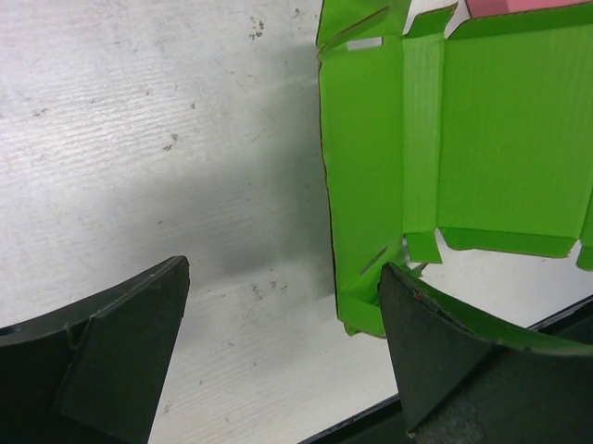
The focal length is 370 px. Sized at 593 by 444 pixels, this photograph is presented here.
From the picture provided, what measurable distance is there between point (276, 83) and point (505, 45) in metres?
0.120

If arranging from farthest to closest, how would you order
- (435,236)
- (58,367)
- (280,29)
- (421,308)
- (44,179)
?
(435,236) > (280,29) > (44,179) > (421,308) > (58,367)

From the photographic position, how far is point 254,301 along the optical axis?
0.225 metres

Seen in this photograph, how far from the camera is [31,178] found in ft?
0.572

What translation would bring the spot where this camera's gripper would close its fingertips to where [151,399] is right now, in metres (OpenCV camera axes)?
(-0.039, 0.037, -0.037)

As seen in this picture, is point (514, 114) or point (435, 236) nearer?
point (514, 114)

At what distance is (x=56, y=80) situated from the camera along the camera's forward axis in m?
0.172

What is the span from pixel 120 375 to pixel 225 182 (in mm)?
131

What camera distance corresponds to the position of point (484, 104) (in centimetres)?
19.7

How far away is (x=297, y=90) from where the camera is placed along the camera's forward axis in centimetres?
21.4

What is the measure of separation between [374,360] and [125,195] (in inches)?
7.89

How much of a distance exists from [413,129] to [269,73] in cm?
9.0

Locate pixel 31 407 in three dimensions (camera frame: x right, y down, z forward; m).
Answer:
(-0.046, 0.032, 0.063)

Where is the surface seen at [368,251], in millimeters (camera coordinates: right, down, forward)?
(43, 15, 214)

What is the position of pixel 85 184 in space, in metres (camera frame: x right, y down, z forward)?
(-0.106, -0.021, 0.183)

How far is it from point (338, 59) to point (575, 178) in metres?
0.145

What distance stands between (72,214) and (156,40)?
98mm

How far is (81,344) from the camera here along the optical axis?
0.076m

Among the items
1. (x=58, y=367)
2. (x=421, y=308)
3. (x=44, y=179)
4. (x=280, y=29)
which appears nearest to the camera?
(x=58, y=367)

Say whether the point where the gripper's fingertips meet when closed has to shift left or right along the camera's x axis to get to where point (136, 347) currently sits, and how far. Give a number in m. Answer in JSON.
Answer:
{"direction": "left", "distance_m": 0.039}

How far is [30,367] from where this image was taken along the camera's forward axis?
0.061 metres

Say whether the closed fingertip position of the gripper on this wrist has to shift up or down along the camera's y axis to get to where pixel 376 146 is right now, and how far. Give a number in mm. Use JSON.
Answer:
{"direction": "up", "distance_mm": 60}

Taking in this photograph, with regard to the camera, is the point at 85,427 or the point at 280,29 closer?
the point at 85,427

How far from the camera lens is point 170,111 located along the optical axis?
192 mm

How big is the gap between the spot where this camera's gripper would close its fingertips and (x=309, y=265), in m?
0.086

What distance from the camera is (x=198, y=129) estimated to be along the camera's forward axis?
0.198 m

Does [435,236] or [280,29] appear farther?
[435,236]
